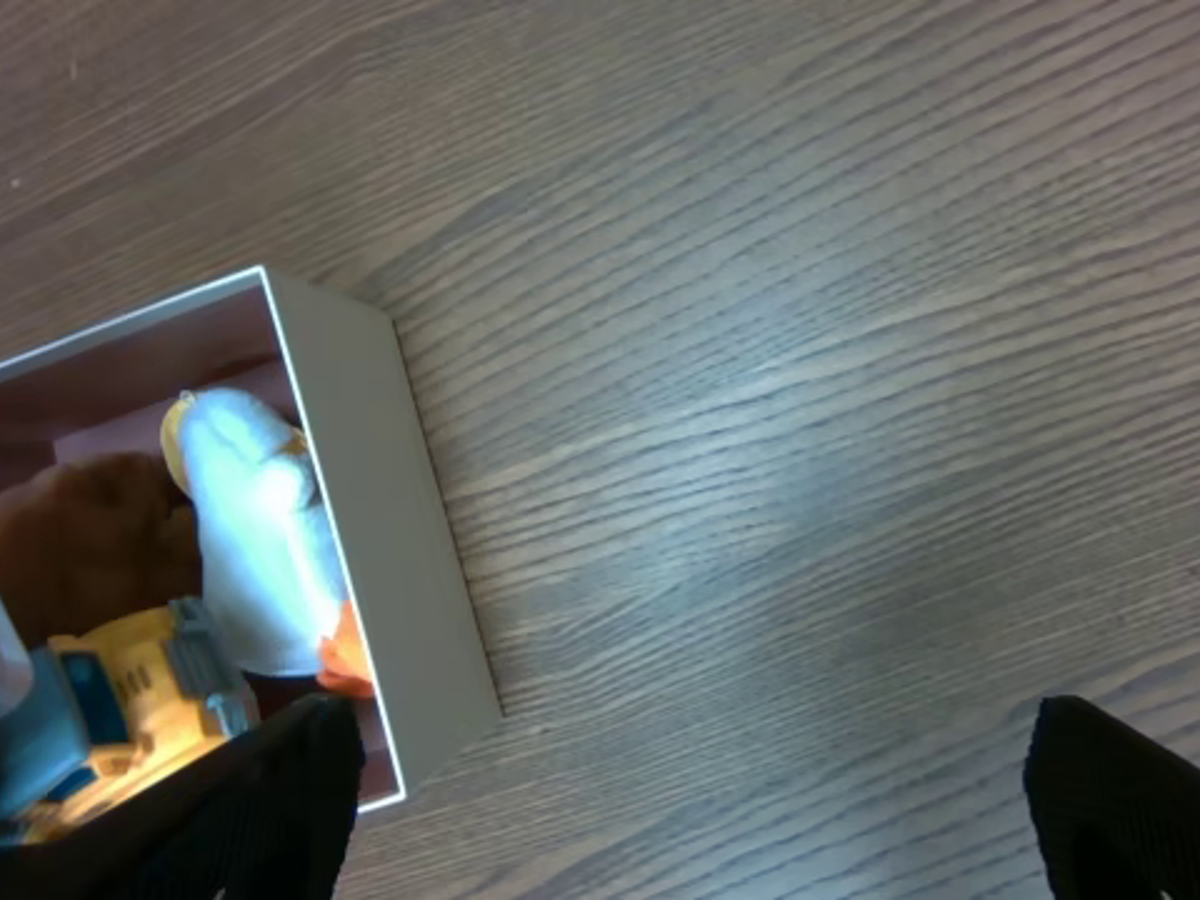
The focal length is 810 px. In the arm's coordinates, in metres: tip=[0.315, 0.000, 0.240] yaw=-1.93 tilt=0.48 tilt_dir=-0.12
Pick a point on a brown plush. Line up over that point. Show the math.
Brown plush: at (78, 538)
Going straight down, the gripper lands at: (758, 551)
Error right in the picture: about -0.258 m
Error up in the picture: about 0.008 m
Picture right, in the arm's axes = (cos(yaw), sin(yaw)) = (cos(-1.93), sin(-1.93)) = (-0.352, -0.936)
Picture up, in the arm's axes = (-sin(yaw), cos(yaw)) = (0.936, -0.352)
Move = error right * picture right + error up * picture up = -0.258 * (-0.352, -0.936) + 0.008 * (0.936, -0.352) = (0.098, 0.239) m
Goal = tip + move = (0.315, 0.000) + (0.098, 0.239) = (0.413, 0.239) m
Length of the move = sqrt(0.098^2 + 0.239^2) = 0.258 m
Already lined up (within 0.02 m)? 0.258 >= 0.02, so no
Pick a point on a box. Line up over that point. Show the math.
Box: at (296, 333)
Going straight down, the gripper lands at: (758, 551)
Error right in the picture: about -0.163 m
Error up in the picture: about 0.083 m
Picture right, in the arm's axes = (cos(yaw), sin(yaw)) = (cos(-1.93), sin(-1.93)) = (-0.352, -0.936)
Picture up, in the arm's axes = (-sin(yaw), cos(yaw)) = (0.936, -0.352)
Move = error right * picture right + error up * picture up = -0.163 * (-0.352, -0.936) + 0.083 * (0.936, -0.352) = (0.135, 0.123) m
Goal = tip + move = (0.315, 0.000) + (0.135, 0.123) = (0.450, 0.123) m
Length of the move = sqrt(0.135^2 + 0.123^2) = 0.183 m
Already lined up (within 0.02 m)? 0.183 >= 0.02, so no
